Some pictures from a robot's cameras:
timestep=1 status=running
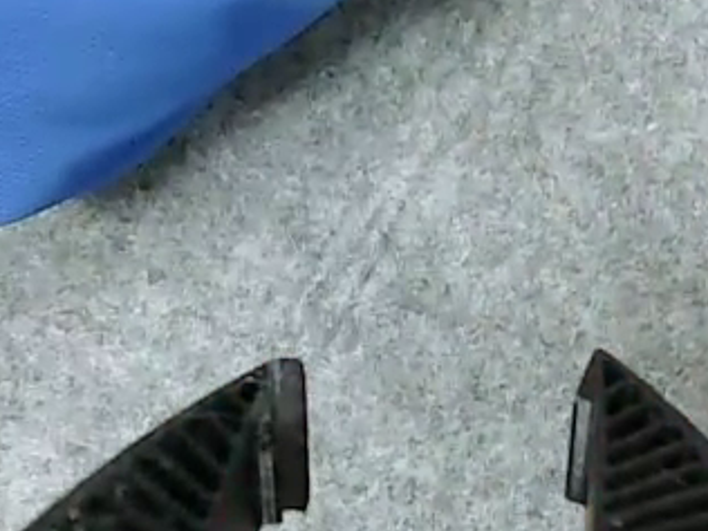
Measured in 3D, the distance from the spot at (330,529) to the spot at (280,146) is 0.092 m.
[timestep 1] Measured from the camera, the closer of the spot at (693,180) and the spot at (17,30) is the spot at (17,30).
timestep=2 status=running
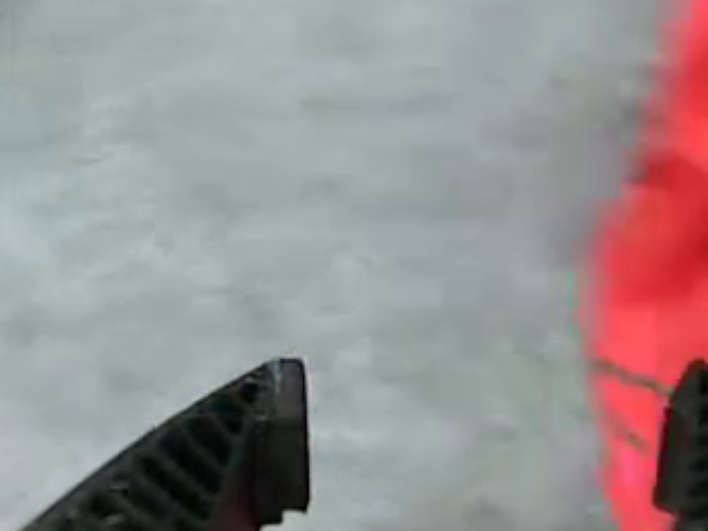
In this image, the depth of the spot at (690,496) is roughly 0.103 m.
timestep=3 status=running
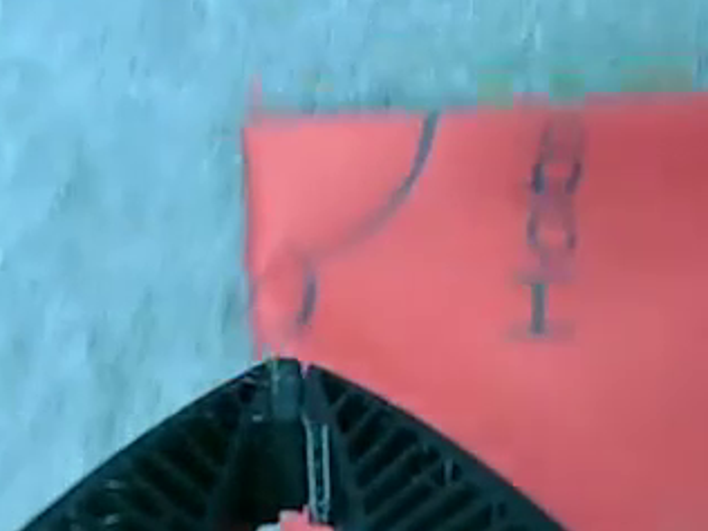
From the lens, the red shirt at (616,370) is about 0.243 m away.
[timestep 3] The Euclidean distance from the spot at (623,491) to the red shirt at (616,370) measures 0.028 m.
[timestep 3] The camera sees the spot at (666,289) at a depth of 0.243 m.
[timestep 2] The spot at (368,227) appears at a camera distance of 0.250 m.
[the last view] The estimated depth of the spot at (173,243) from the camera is 0.251 m.
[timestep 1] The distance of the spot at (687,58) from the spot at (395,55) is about 0.067 m.
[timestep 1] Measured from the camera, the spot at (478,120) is 0.239 m away.
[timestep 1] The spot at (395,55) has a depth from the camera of 0.240 m.
